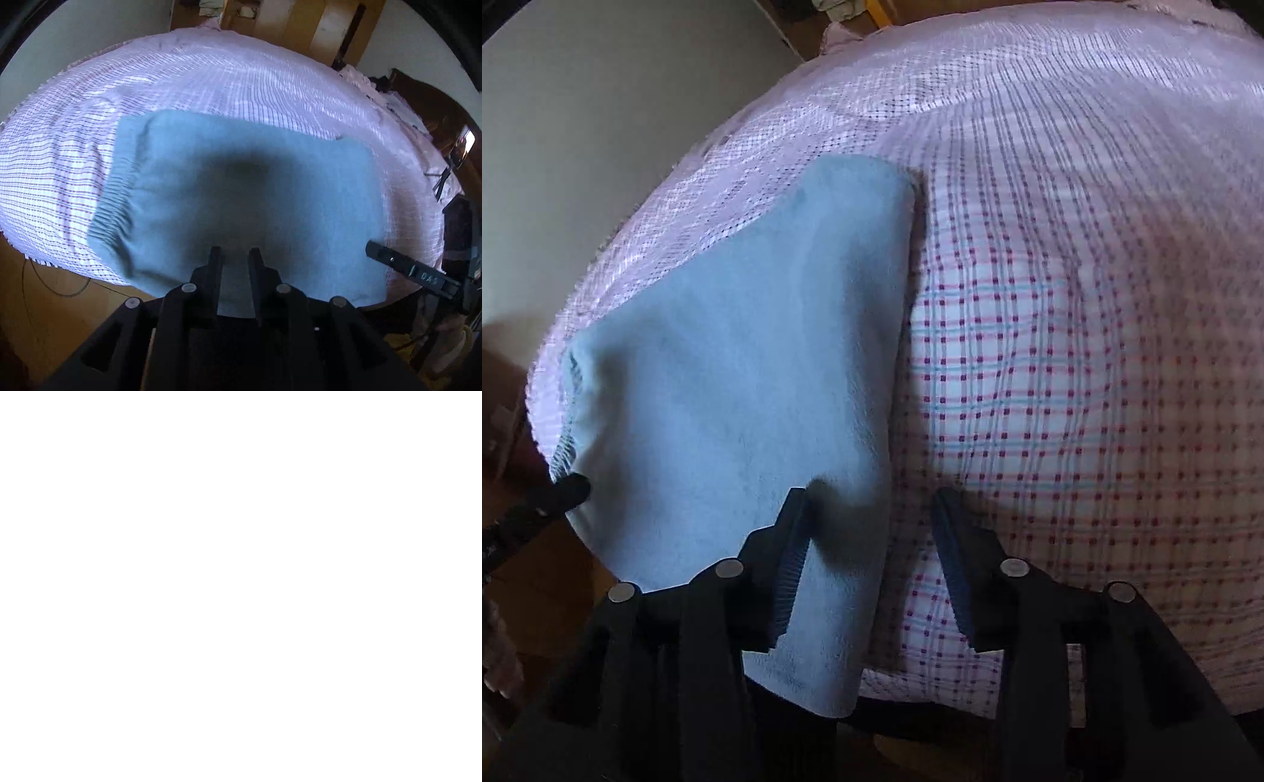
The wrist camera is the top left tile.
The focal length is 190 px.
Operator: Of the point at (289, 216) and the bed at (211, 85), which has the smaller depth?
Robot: the point at (289, 216)
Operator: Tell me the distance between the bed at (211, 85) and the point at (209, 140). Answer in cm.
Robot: approximately 14.6 centimeters
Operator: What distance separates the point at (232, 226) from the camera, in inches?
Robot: approximately 5.7 inches
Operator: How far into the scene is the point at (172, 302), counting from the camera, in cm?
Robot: approximately 6.5 centimeters
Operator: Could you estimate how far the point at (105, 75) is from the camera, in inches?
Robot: approximately 8.4 inches
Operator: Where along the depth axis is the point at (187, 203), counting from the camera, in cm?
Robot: approximately 14.5 centimeters
